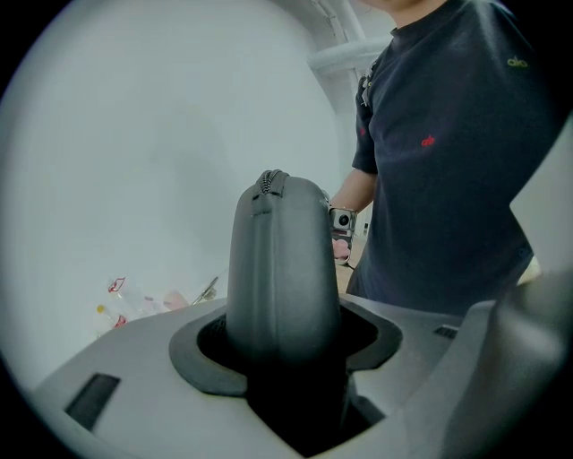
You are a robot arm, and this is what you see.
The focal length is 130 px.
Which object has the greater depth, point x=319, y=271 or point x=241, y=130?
point x=241, y=130

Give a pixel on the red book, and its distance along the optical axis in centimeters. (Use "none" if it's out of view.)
none

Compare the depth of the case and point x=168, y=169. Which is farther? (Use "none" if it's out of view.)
point x=168, y=169

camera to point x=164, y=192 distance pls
36.3 cm

